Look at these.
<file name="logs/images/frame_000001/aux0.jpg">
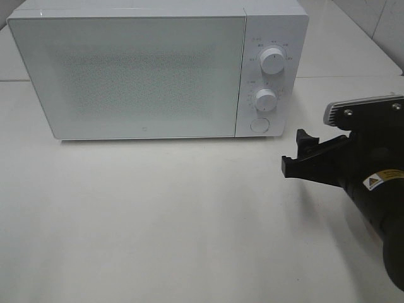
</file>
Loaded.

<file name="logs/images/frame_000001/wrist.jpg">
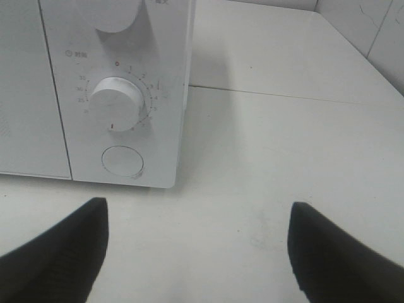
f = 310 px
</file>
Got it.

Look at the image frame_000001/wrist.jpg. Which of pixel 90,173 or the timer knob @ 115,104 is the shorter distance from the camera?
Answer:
The timer knob @ 115,104.
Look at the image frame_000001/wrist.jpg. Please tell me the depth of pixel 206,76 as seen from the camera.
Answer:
53.0 cm.
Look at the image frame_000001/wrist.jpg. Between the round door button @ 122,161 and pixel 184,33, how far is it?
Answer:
12.2 cm.
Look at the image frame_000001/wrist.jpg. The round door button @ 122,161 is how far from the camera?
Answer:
27.1 cm.
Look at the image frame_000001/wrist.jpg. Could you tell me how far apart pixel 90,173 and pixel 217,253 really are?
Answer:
13.0 cm.
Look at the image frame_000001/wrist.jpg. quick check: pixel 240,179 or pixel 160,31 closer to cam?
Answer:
Pixel 160,31.
